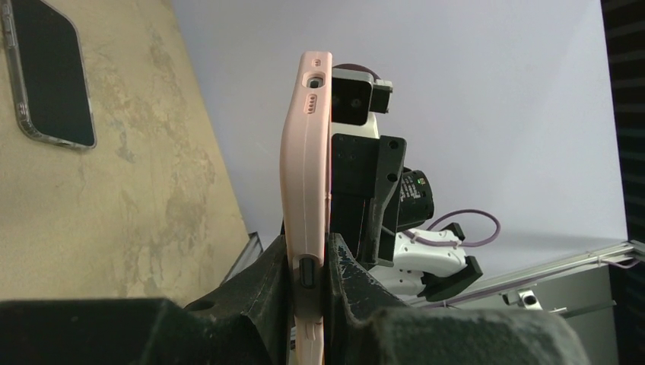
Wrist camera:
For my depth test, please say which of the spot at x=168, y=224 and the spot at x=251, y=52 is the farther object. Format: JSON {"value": "spot at x=251, y=52"}
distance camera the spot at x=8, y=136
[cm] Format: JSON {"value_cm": 26.2}
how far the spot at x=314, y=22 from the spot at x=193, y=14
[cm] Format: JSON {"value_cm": 27.4}
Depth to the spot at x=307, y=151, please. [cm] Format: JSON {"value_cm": 8.9}
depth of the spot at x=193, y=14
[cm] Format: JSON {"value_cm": 73.2}
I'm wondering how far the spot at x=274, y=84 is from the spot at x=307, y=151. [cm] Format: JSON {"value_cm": 71.7}
